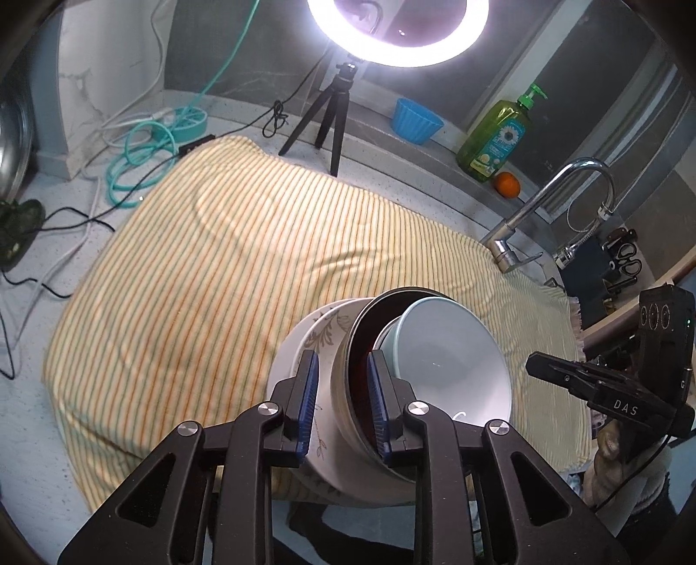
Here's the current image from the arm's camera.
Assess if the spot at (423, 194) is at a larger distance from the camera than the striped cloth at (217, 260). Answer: yes
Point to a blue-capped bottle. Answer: no blue-capped bottle in this image
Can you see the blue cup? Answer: yes
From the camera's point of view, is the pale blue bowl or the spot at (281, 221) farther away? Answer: the spot at (281, 221)
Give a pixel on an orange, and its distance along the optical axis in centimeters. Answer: (506, 185), 53 cm
